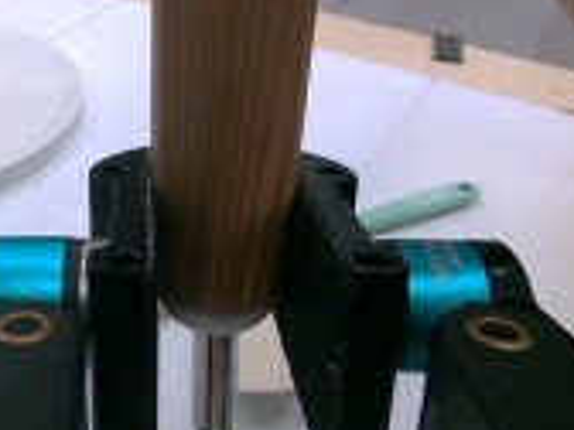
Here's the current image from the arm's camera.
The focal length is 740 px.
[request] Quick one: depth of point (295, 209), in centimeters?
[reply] roughly 10.3 centimetres
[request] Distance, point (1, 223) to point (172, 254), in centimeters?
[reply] roughly 27.5 centimetres
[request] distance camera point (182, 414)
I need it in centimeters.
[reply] roughly 28.0 centimetres
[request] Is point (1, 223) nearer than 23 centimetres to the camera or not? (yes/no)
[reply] no
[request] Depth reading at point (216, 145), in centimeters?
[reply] roughly 9.2 centimetres
